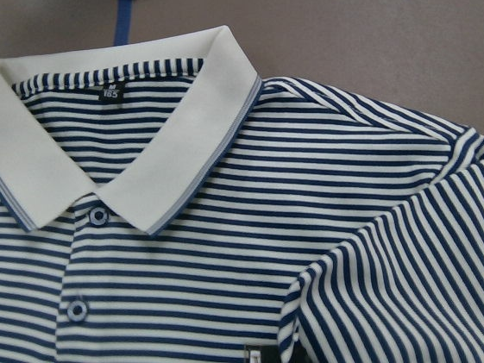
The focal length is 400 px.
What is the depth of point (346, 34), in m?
0.249
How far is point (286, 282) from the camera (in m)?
0.204
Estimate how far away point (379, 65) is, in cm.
24.0
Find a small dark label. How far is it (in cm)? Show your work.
Position in the image: (111, 93)
Endpoints: (100, 91), (122, 91)
Apparent size = 122 − 100 = 22 px
Actual size ≈ 1.4 cm
Distance from the camera = focal length × actual size / apparent size = 400 × 1.4 / 22 = 25.5 cm
